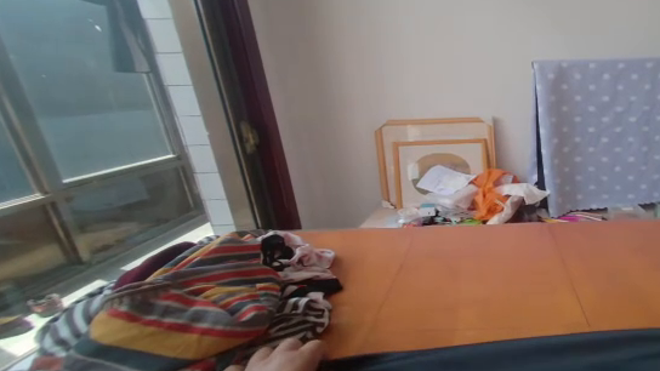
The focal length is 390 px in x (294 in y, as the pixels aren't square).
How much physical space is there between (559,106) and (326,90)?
97.5 cm

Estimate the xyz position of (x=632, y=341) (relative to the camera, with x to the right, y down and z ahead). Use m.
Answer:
(0.356, 0.264, 0.405)

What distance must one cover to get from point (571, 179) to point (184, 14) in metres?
1.415

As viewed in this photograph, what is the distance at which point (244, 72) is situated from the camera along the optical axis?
1.453 metres

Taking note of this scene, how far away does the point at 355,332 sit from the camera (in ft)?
1.923

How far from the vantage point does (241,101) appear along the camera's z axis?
148.9cm

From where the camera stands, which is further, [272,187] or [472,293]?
[272,187]

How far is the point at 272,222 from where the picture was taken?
175.6 centimetres

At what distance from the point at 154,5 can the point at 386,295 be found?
56.21 inches

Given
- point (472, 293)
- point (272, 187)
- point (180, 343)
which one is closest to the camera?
point (180, 343)

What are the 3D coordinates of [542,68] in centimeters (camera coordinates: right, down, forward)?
(64.5, -49.9, 107.2)

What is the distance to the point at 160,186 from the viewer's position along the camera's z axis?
2.283 meters

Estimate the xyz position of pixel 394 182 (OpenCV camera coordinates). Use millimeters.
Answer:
(268, -15, 1721)

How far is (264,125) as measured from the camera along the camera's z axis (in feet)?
5.098

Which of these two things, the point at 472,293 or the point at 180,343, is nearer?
the point at 180,343

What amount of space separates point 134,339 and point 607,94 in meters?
1.335

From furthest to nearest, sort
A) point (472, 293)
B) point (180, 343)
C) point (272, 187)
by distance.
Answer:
point (272, 187)
point (472, 293)
point (180, 343)

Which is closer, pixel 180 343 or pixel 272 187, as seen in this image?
pixel 180 343

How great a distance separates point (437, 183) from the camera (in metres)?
1.540

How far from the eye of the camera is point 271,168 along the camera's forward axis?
1.633 meters

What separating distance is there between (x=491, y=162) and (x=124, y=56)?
216.0 cm

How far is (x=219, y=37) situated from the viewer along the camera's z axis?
1389mm

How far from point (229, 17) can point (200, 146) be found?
0.614 metres
